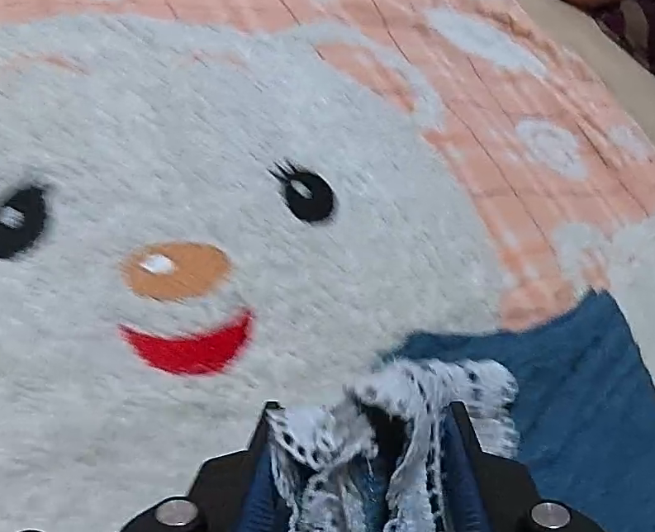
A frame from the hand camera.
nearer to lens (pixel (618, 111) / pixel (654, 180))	Pixel (654, 180)
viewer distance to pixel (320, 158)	228 millimetres
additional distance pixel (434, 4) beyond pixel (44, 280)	273 millimetres
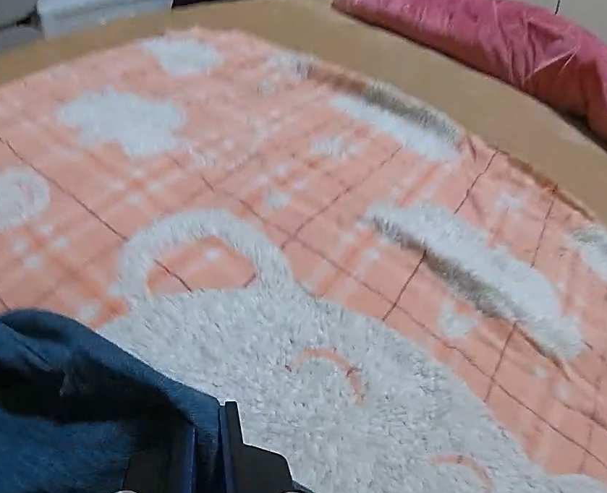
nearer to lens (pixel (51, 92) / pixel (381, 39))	Pixel (51, 92)
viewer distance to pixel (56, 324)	150 millimetres
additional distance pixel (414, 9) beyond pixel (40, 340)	635 millimetres
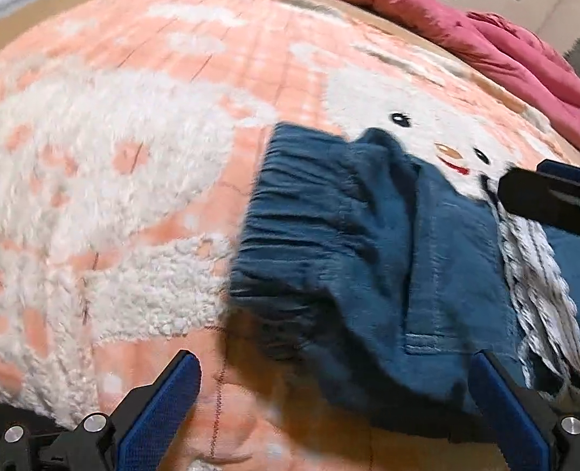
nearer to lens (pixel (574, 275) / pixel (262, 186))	Pixel (262, 186)
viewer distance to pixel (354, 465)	122 millimetres
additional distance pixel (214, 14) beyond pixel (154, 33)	83 millimetres
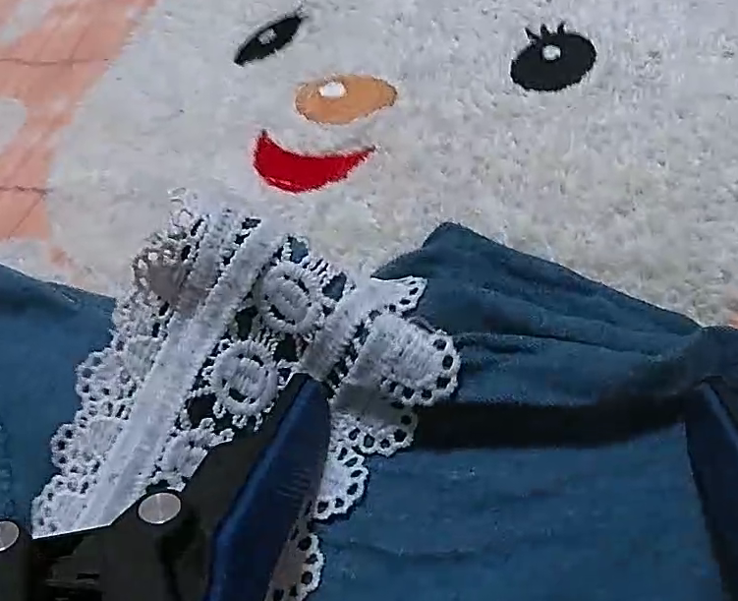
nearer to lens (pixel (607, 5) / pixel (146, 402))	Pixel (146, 402)
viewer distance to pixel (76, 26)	289 millimetres
